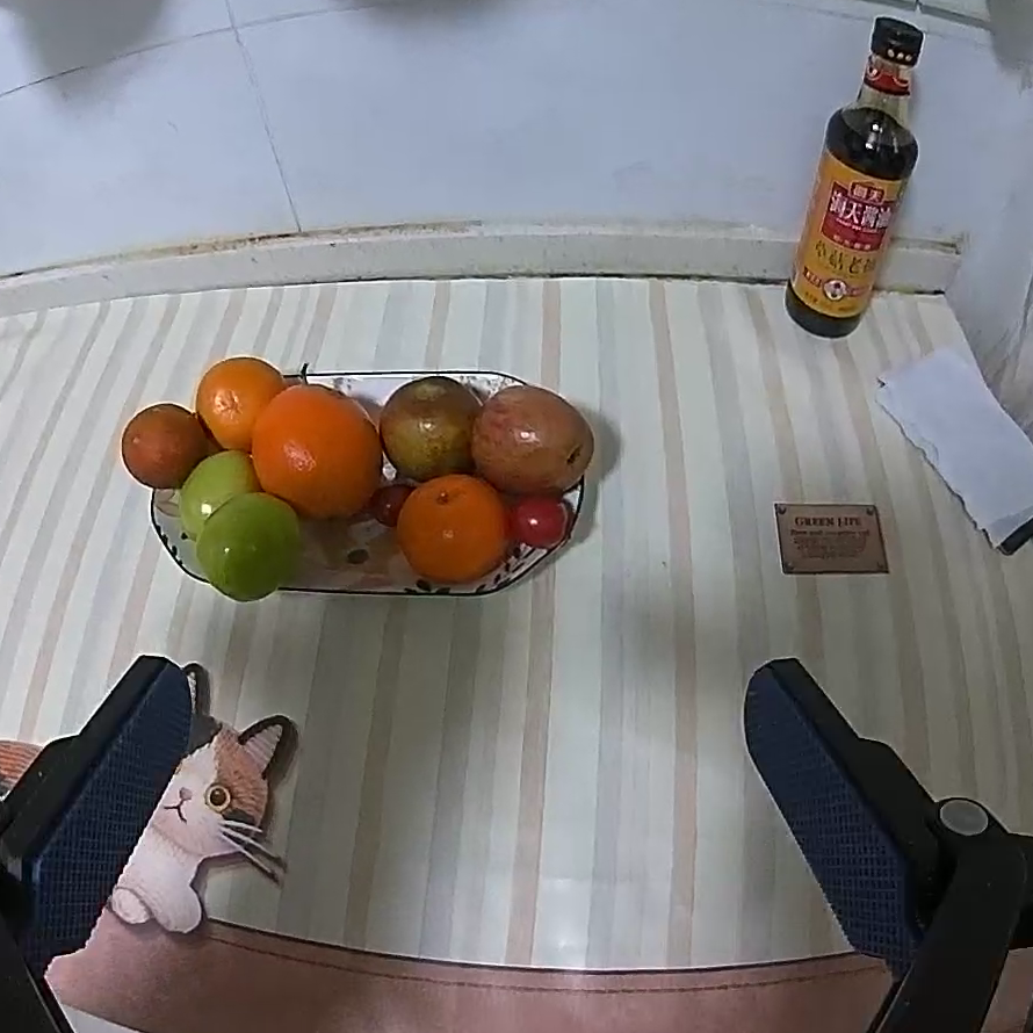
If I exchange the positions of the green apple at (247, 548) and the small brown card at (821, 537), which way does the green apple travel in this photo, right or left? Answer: right
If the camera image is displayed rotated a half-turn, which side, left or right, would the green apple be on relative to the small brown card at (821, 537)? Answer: right
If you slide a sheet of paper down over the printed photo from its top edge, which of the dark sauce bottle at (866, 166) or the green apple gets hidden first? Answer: the dark sauce bottle
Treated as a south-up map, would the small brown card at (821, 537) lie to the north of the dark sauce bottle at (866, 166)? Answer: yes
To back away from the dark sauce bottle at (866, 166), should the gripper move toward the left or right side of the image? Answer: left
